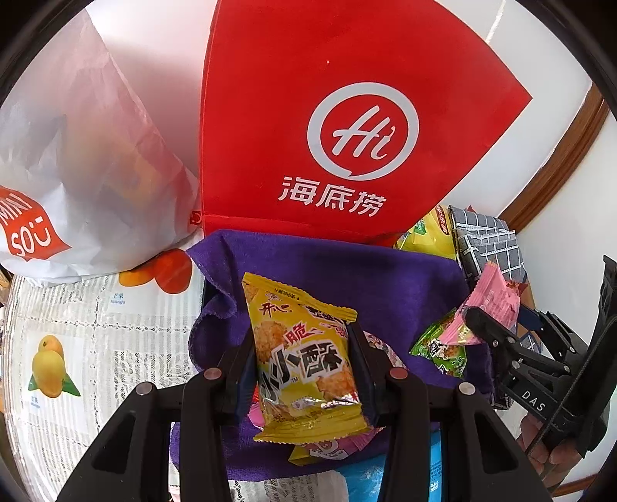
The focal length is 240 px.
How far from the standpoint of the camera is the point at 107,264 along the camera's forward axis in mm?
158

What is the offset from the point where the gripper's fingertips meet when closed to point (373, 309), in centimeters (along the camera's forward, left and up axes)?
(12.5, -7.8, -1.2)

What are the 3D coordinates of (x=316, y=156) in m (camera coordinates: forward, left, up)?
(0.159, -0.009, 0.081)

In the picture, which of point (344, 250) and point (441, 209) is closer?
point (344, 250)

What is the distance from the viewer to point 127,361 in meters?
0.153

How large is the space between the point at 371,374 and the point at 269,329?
0.046 meters

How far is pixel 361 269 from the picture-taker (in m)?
0.268

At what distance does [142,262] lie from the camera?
19.8 centimetres

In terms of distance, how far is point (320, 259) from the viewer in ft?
0.816

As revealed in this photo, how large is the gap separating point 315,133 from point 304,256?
128 millimetres

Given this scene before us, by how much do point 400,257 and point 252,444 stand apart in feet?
0.833

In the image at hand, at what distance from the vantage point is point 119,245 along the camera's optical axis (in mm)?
150

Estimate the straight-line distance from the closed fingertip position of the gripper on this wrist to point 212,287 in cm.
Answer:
9.7

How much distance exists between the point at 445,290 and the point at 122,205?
37.9 centimetres

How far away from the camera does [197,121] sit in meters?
0.207

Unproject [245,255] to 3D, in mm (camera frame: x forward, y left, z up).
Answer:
(224, 56, 13)

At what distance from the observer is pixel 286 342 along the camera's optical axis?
92 mm

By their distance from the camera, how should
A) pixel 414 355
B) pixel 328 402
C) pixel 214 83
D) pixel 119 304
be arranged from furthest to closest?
pixel 414 355 > pixel 119 304 > pixel 214 83 > pixel 328 402

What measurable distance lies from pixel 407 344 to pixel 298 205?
19.3cm

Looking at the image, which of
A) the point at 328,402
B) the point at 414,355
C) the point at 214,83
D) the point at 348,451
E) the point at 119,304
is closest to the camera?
the point at 328,402

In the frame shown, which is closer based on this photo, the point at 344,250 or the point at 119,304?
the point at 119,304

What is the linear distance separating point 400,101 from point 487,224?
14.89 inches

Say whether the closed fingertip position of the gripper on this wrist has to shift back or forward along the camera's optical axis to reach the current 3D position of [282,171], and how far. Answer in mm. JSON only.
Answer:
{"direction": "forward", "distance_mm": 39}

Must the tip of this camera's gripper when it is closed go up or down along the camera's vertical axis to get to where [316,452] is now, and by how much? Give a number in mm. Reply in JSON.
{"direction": "down", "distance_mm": 89}

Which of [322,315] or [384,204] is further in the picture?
[384,204]

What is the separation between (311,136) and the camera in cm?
14.4

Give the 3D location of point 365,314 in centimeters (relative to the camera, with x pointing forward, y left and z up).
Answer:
(24.9, -6.6, -5.0)
